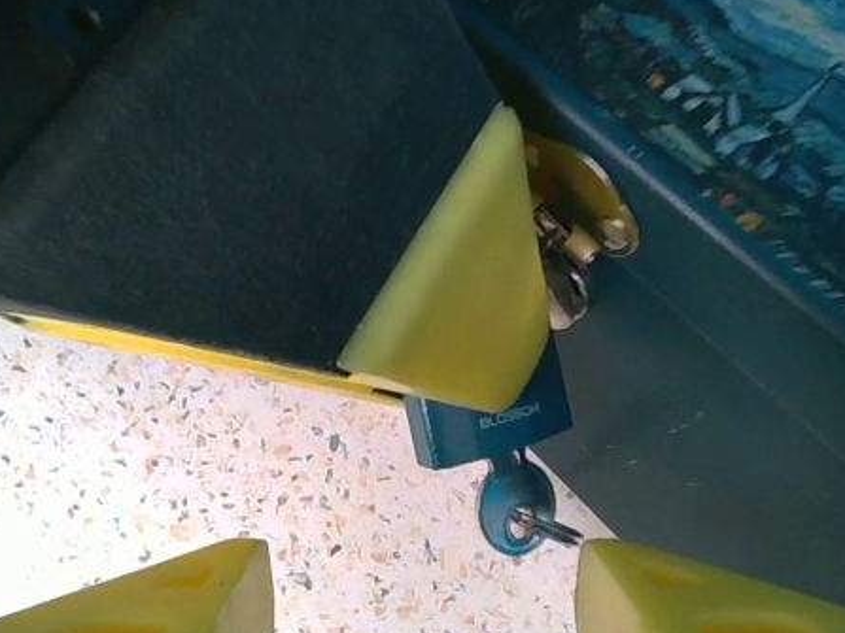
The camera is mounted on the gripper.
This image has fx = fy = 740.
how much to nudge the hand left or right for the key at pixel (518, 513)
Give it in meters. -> right 0.014 meters
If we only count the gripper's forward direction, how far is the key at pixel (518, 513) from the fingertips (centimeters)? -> 1.6 centimeters
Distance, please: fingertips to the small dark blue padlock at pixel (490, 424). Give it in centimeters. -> 2.3 centimeters
